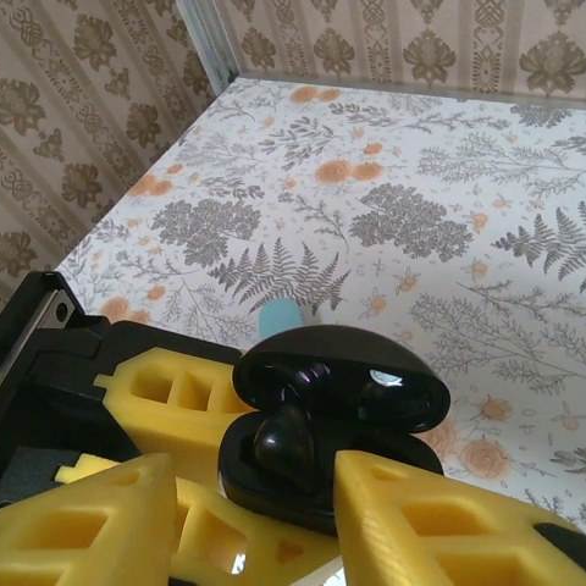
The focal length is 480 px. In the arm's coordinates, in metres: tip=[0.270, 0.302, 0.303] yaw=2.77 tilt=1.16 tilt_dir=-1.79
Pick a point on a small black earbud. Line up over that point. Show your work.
Small black earbud: at (285, 442)
Spot straight below the gripper: (256, 475)
Offset right in the picture ≈ 0.008 m
Offset up in the picture ≈ 0.004 m
Picture right, in the arm's axes = (cos(yaw), sin(yaw)) = (cos(2.77), sin(2.77)) = (-0.932, 0.363)
Picture up, in the arm's axes = (-sin(yaw), cos(yaw)) = (-0.363, -0.932)
Move = offset right · picture right + offset up · picture up = 0.008 · (-0.932, 0.363) + 0.004 · (-0.363, -0.932) = (-0.009, -0.001) m
Goal = tip + move = (0.270, 0.302) + (-0.009, -0.001) = (0.261, 0.301) m
Length of the move = √((-0.009)² + (-0.001)²) = 0.009 m
Lined up before the move (within 0.02 m)? 0.009 < 0.02, so yes
